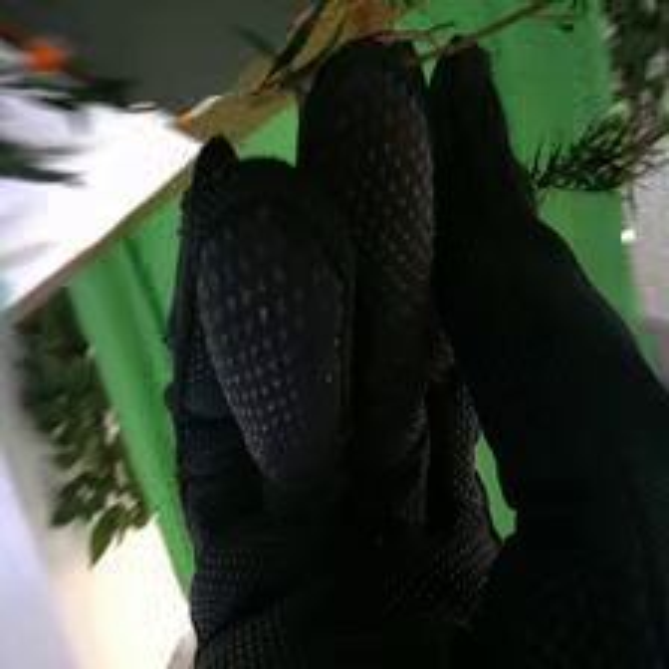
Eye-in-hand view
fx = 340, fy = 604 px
Q1. What distance separates the spot at <19, 276> from the camera?
A1. It's 0.308 m away.

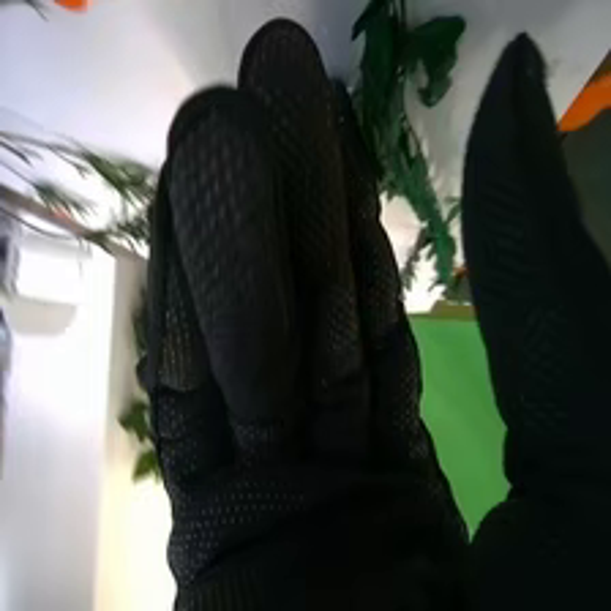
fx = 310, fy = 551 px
Q2. What distance separates the spot at <118, 347> from the camera?
A2. It's 2.844 m away.

